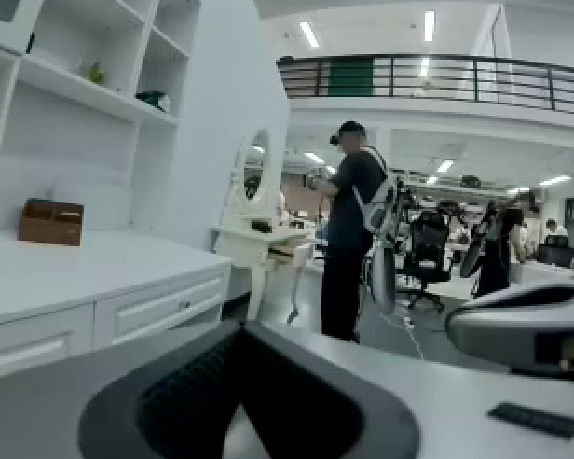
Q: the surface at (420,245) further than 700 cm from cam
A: No.
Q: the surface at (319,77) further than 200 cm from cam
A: Yes.
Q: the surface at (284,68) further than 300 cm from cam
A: Yes.
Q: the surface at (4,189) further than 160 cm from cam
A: No.
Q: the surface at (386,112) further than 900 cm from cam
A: No.
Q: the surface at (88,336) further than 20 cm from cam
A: Yes.
